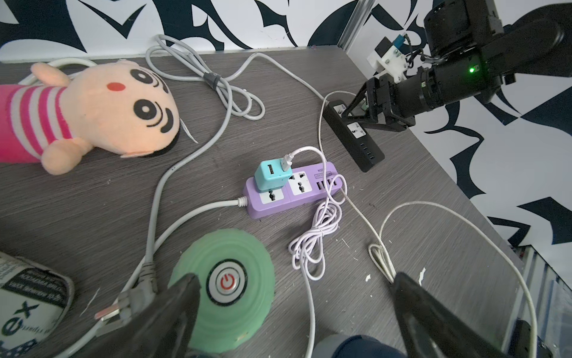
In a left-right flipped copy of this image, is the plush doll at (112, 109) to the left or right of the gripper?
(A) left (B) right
(B) right
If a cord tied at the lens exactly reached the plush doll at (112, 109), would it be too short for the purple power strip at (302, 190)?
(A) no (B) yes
(B) yes
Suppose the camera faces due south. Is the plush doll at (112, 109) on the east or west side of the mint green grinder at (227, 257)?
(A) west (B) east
(B) east
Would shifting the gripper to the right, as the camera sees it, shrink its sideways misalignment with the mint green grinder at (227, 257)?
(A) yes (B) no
(B) no
